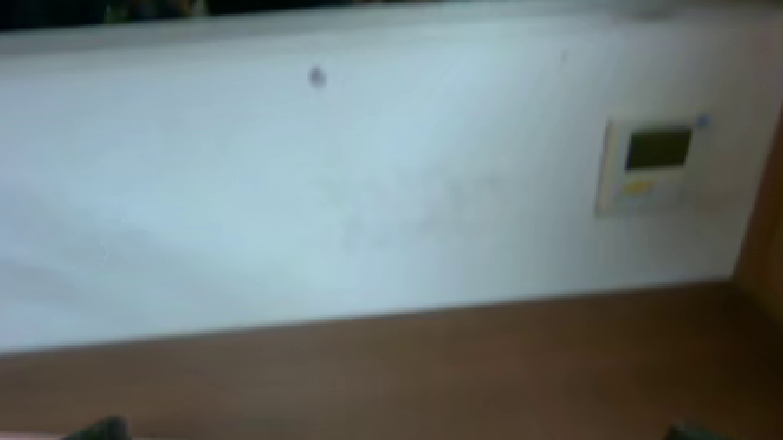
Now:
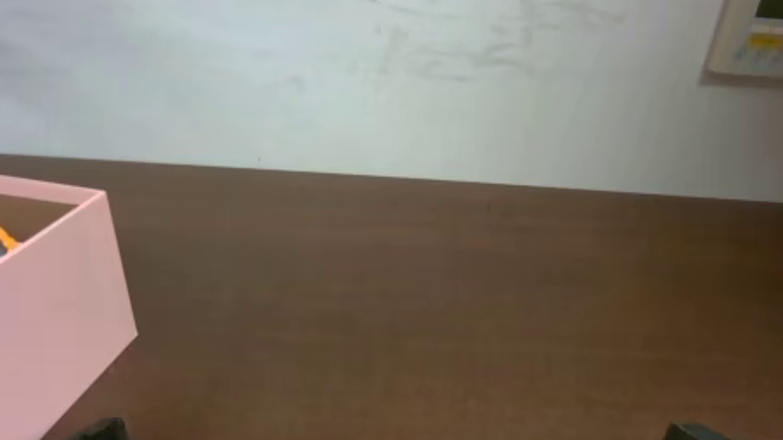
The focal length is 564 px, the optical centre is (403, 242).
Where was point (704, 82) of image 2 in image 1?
[598, 216]
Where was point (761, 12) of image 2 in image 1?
[628, 168]
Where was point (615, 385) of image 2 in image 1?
out of view
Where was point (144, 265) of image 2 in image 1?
out of view
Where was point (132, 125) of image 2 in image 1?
[158, 309]
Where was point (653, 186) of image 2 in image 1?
[574, 287]
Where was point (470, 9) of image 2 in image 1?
[409, 195]
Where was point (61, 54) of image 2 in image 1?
[97, 270]
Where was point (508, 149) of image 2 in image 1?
[456, 281]
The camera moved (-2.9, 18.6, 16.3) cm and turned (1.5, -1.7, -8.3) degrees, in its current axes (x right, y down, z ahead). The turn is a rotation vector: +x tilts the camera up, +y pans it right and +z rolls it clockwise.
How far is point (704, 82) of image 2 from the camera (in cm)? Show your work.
Same point in image 1: (598, 216)
Lens distortion: small
Corrected for the turn = (598, 216) rotated by (-1.5, 1.7, 8.3) degrees = (618, 260)
Shift in y = 260 - 82 = 178 px
Pixels from centre = 260 - 242 = 18 px
Depth = (focal length × move down - pixels from centre × move ahead) / shift = (564 × 18.6 - 18 × 16.3) / 178 = (10490.4 - 293.4) / 178 = 10197 / 178 = 57.3 cm
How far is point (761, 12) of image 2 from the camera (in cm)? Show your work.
Same point in image 1: (628, 168)
Lens distortion: small
Corrected for the turn = (628, 168) rotated by (-1.5, 1.7, 8.3) degrees = (654, 217)
Shift in y = 217 - 12 = 205 px
Pixels from centre = 217 - 242 = -25 px
Depth = (focal length × move down - pixels from centre × move ahead) / shift = (564 × 18.6 - (-25) × 16.3) / 205 = (10490.4 - (-407.5)) / 205 = 10897.9 / 205 = 53.2 cm
